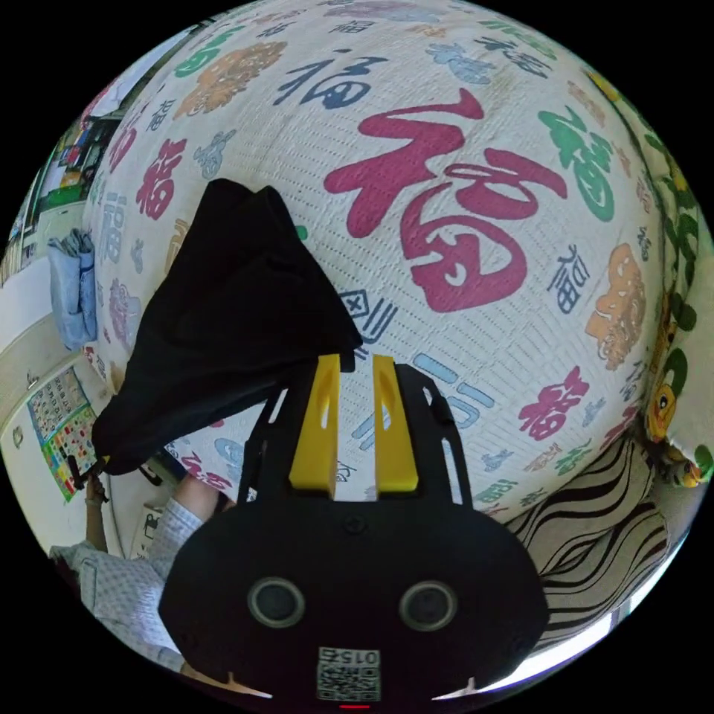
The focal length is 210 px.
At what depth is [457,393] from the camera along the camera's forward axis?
7.19 inches

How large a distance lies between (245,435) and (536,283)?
1.214ft

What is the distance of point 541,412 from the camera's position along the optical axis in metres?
0.184

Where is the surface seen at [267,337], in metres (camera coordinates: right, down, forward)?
(-0.081, -0.021, 0.175)

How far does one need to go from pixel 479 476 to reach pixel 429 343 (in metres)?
0.227

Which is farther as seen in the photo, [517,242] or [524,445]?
[524,445]

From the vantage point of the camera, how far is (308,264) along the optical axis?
0.144 meters

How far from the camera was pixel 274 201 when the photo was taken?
0.397 feet

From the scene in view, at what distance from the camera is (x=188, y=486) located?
13.92 inches

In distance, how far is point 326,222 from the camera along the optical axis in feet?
0.433

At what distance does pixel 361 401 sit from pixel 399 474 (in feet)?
0.450

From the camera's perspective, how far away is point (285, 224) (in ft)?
0.422

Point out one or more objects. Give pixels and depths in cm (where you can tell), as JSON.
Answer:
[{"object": "striped cloth", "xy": [596, 514]}, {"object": "pants", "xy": [231, 319], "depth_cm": 16.8}]

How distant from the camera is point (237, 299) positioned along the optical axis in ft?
0.521

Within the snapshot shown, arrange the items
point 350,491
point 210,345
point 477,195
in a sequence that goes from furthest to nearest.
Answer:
point 350,491 → point 210,345 → point 477,195

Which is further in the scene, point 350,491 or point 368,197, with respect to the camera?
point 350,491

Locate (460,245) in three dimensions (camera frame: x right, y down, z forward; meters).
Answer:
(0.073, -0.084, 0.127)

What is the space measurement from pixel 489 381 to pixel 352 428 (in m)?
0.146
